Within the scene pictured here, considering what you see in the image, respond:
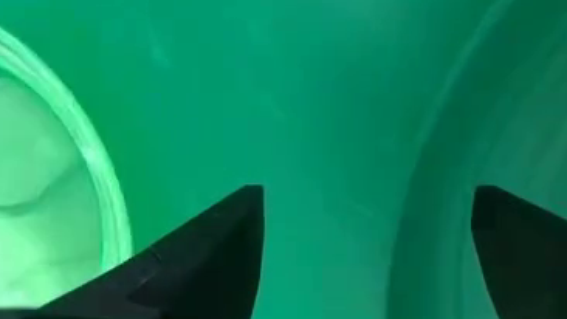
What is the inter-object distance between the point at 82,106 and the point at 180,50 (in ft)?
0.135

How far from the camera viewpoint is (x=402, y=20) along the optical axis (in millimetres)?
133

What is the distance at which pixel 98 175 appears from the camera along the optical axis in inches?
6.96

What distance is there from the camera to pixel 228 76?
0.153 meters

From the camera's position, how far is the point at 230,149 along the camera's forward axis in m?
0.159

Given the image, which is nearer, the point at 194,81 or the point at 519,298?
the point at 519,298

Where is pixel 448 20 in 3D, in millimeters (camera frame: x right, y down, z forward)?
(44, -37, 129)

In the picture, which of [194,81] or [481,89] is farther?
[194,81]

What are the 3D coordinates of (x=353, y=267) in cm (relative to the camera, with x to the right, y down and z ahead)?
(2.2, 3.3, 15.7)

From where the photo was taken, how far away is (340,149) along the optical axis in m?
0.148

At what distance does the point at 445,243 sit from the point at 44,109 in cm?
13.8

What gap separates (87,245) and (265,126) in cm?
8.2

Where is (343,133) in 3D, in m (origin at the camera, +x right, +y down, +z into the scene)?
(0.018, -0.008, 0.147)

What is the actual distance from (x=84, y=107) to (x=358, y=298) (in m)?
0.109

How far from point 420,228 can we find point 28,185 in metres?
0.137

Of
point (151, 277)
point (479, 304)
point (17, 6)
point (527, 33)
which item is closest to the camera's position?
point (151, 277)

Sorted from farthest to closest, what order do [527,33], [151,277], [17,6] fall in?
[17,6]
[527,33]
[151,277]

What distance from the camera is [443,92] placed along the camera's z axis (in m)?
0.135

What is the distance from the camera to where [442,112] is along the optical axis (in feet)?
0.446

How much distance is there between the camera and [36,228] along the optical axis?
0.625 ft

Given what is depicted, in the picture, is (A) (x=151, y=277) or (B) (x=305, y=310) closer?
(A) (x=151, y=277)

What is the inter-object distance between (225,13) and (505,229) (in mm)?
99

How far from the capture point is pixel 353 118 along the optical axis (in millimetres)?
145
